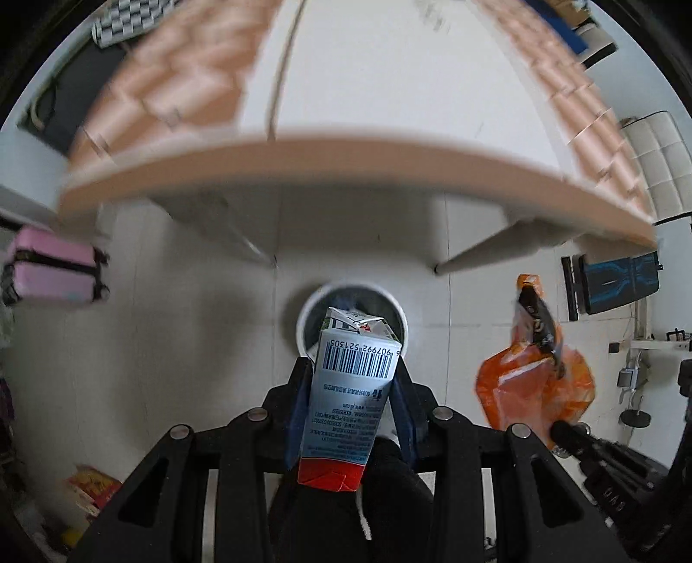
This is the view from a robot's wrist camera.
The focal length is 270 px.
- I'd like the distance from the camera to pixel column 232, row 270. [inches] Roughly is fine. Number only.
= 32
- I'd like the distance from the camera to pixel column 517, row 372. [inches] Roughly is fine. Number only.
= 6
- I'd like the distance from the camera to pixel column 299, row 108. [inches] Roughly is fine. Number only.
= 5
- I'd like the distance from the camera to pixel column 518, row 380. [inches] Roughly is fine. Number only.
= 6
